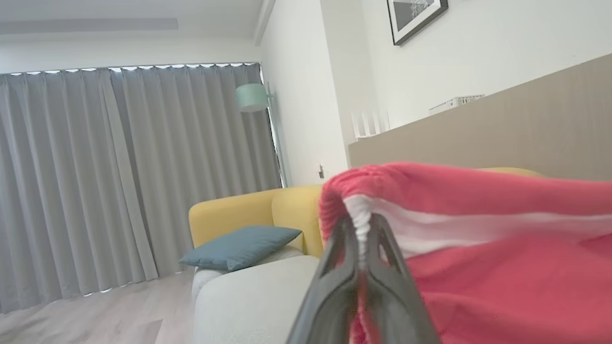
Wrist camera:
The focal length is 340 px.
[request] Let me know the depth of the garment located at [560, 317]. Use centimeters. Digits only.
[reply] 10.1
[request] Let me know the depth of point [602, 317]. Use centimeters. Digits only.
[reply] 10.2
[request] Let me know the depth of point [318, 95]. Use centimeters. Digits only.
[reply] 233.0
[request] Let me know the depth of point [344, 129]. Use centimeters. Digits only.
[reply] 201.7
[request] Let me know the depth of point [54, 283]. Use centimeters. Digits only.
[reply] 327.4
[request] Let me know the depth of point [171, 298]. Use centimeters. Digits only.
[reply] 262.1
